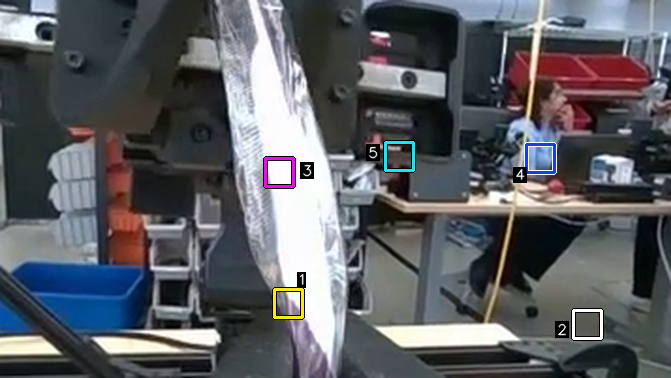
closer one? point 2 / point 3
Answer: Point 3
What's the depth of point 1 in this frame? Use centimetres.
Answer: 9.7 cm
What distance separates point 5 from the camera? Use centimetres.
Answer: 22.9 cm
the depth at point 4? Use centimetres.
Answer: 282.3 cm
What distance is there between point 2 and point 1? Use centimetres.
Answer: 332.6 cm
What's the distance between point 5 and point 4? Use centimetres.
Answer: 273.4 cm
